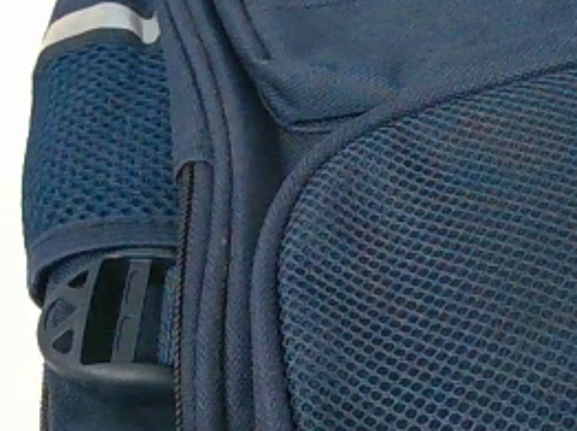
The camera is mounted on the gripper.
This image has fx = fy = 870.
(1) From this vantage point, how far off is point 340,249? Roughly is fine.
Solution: approximately 6 in
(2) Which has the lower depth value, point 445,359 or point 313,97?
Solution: point 445,359
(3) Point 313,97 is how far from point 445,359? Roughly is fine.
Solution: approximately 3 in
